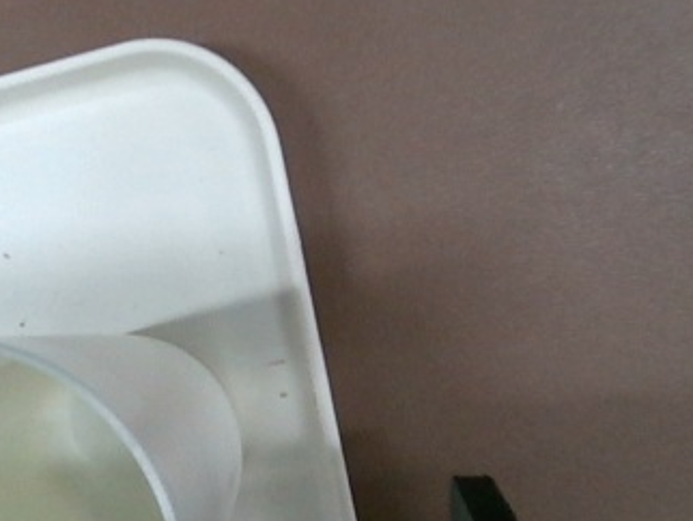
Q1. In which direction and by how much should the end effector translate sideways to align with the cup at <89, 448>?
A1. Should be 0.032 meters left.

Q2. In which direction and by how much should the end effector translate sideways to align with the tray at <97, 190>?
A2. Should be 0.030 meters left.

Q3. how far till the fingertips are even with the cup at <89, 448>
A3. Looks like 0.046 meters.

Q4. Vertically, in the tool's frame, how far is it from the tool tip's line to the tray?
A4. Nudge it 0.053 meters up.

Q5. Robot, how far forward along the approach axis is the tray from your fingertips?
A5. Around 0.056 meters to go.

